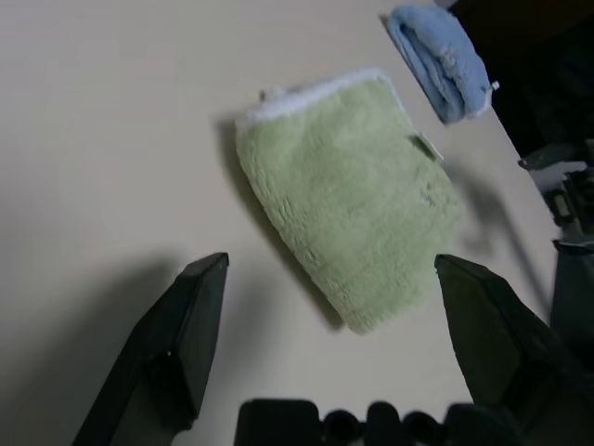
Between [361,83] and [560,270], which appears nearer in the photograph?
[361,83]

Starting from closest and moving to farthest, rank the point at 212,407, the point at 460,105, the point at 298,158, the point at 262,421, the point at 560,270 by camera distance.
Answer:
the point at 262,421
the point at 212,407
the point at 298,158
the point at 460,105
the point at 560,270

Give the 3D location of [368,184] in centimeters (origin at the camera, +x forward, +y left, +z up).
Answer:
(21.5, -4.1, 2.6)

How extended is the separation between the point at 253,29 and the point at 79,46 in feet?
0.43

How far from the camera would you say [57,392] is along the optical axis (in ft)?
0.36

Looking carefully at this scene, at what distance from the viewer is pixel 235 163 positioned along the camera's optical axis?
0.20 metres

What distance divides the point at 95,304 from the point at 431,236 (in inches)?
7.17

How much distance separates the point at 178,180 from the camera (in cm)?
16.8

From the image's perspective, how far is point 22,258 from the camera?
117mm

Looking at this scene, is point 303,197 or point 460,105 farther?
point 460,105

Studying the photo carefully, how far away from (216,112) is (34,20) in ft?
0.28

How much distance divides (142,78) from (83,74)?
27mm

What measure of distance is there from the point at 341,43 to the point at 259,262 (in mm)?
265

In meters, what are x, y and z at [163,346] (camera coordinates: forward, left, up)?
(0.074, 0.027, -0.024)

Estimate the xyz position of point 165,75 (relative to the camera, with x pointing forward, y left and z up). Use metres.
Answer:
(0.185, 0.068, 0.078)

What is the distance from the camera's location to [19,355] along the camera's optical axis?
0.11 meters

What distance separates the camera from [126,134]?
0.518ft

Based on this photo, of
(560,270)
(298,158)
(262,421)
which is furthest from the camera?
(560,270)

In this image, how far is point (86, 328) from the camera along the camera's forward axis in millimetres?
122

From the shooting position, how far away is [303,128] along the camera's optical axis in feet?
0.66

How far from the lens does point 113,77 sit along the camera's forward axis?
0.16 metres

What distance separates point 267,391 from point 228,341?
0.03 m

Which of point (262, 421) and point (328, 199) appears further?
point (328, 199)
